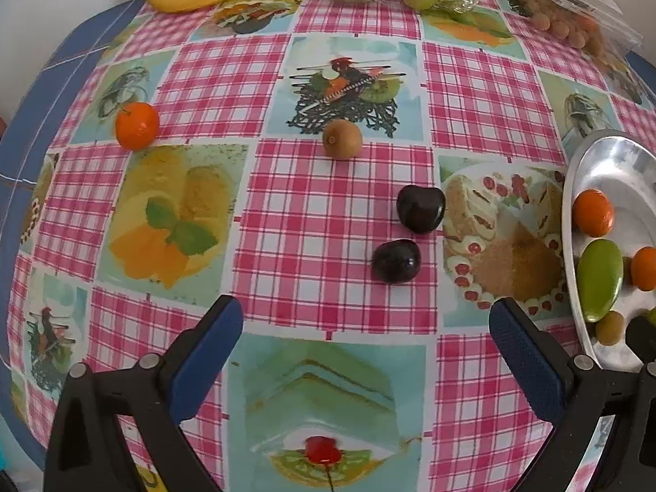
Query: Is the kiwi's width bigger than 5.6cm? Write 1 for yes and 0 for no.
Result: 0
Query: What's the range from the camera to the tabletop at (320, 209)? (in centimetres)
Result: 17.8cm
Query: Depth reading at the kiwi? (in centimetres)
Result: 17.2cm
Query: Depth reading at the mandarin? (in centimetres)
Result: 16.7cm
